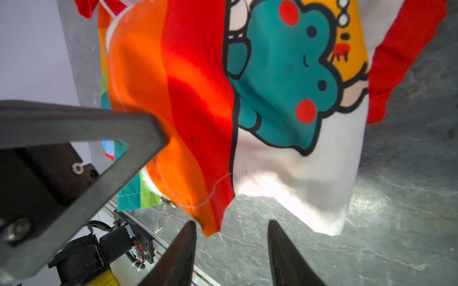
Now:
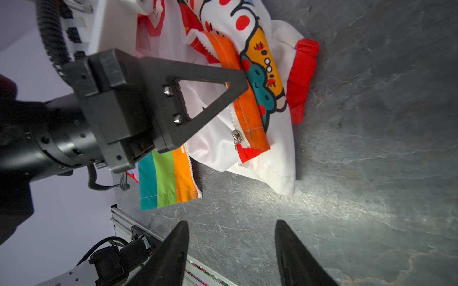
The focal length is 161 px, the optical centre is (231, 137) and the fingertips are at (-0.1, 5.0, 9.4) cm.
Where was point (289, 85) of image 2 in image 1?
[379, 55]
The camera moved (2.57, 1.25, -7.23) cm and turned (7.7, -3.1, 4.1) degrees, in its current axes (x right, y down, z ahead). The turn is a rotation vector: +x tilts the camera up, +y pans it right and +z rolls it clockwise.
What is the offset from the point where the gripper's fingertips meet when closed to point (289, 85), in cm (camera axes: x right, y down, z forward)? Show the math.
Match in image 1: (379, 55)
Lens distortion: small
Corrected for the turn = (379, 55) rotated by (-7.7, 3.1, -4.1) degrees = (380, 67)
Disparity in x = 380 − 289 = 91 px
Pixels from centre = 380 − 231 = 149 px
Depth = (focal length × move right − pixels from centre × move ahead) ÷ disparity = (161 × 2.57 − 149 × (-7.23)) ÷ 91 = (413.77 − (-1077.27)) ÷ 91 = 1491.04 ÷ 91 = 16.4 cm
Right of the camera ≈ 5.9 cm
Down from the camera ≈ -5.0 cm
From the fingertips = (right, down, depth) − fingertips = (5.9, -5.0, 16.4) − (-0.1, 5.0, 9.4) = (6.0, -10.0, 7.0) cm
Between the fingers? no
